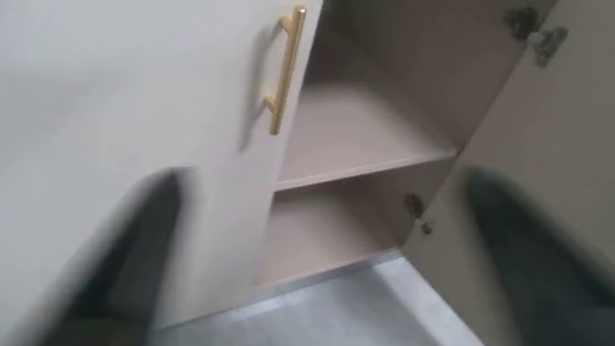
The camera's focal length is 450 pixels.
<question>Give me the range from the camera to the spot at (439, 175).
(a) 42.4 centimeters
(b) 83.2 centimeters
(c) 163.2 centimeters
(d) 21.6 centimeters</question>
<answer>(b) 83.2 centimeters</answer>
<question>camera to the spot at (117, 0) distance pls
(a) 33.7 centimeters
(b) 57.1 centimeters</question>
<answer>(a) 33.7 centimeters</answer>
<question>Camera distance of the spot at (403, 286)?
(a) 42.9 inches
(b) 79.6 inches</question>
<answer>(a) 42.9 inches</answer>
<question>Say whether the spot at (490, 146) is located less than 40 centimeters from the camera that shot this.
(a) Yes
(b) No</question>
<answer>(b) No</answer>
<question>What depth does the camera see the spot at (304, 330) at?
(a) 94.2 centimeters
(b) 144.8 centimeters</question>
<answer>(a) 94.2 centimeters</answer>
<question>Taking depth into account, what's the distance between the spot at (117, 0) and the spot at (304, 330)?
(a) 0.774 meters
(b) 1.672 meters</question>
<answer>(a) 0.774 meters</answer>
